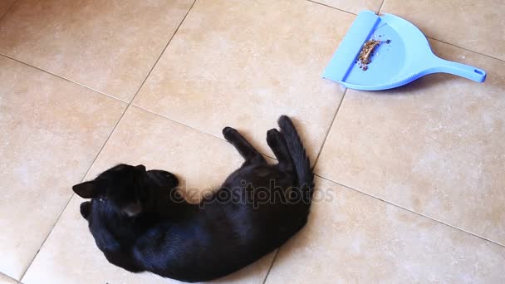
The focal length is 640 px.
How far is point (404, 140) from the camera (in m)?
1.275
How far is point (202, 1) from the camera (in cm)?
145.3
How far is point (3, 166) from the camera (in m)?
1.314
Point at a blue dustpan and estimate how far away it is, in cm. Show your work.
Position in the image: (389, 56)
Edge pixels: (335, 52), (484, 72)
Span in pixels = √((484 - 335)² + (72 - 52)²) = 150 px
Physical span ≈ 31.0 cm
Distance = focal length × physical span / span in pixels = 640 × 31.0 / 150 = 132.3 cm
